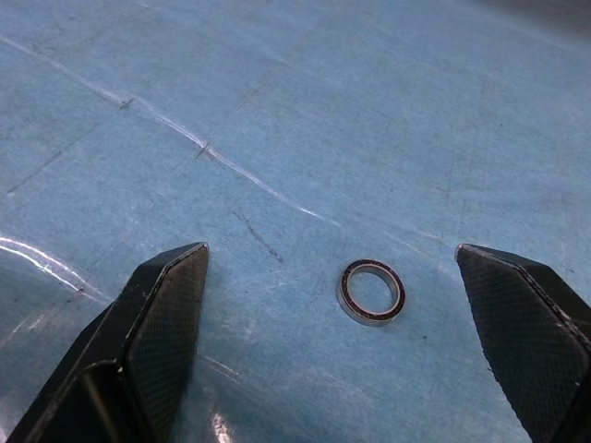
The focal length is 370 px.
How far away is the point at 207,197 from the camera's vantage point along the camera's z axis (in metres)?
0.124

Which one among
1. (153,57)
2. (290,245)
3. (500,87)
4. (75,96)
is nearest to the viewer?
(290,245)

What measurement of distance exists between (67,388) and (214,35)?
7.06 inches

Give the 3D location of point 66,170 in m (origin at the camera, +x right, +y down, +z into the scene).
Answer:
(-0.073, -0.017, 0.119)

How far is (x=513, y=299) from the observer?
77 millimetres

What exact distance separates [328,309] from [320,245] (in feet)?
0.075

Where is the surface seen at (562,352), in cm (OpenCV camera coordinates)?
(4.7, 2.3, 6.2)

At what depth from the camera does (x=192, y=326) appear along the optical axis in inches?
3.53

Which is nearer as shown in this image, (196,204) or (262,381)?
(262,381)

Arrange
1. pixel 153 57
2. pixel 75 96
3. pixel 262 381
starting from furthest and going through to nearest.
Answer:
pixel 153 57 > pixel 75 96 > pixel 262 381

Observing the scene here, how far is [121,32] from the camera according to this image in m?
0.172

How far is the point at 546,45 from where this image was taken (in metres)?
0.271

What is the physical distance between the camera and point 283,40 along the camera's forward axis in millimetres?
198

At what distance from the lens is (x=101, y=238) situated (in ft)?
0.351

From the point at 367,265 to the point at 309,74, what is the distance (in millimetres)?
111

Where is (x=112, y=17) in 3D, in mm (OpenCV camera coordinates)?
(-87, -100, 178)

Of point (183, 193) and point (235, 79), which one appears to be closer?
point (183, 193)

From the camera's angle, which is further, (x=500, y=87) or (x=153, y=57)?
(x=500, y=87)

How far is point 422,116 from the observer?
18.1 cm

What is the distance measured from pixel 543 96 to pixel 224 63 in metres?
0.193

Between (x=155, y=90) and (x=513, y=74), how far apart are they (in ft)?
0.715

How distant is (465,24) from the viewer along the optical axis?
0.870 ft

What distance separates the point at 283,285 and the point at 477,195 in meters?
0.097
